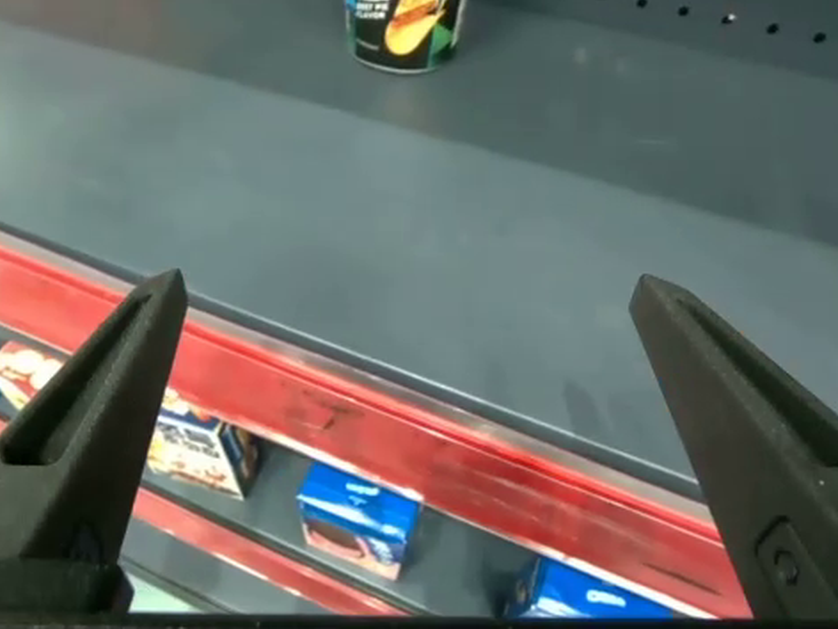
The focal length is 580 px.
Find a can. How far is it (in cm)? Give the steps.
Pixel: (403, 22)
Endpoints: (348, 31), (458, 31)
Span in the image = 458 - 348 = 110 px
Physical span ≈ 6.6 cm
Depth = focal length · physical span / span in the image = 580 · 6.6 / 110 = 34.8 cm
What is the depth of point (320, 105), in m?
0.329
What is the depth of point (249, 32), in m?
0.369
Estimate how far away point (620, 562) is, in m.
0.235
